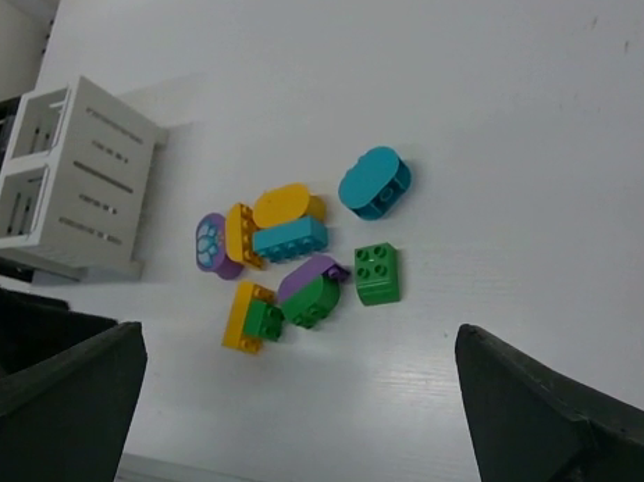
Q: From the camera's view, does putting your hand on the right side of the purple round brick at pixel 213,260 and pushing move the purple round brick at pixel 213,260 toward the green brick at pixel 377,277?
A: no
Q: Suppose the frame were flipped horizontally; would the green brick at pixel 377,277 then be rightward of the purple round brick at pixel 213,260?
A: no
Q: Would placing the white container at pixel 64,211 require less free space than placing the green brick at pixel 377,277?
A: no
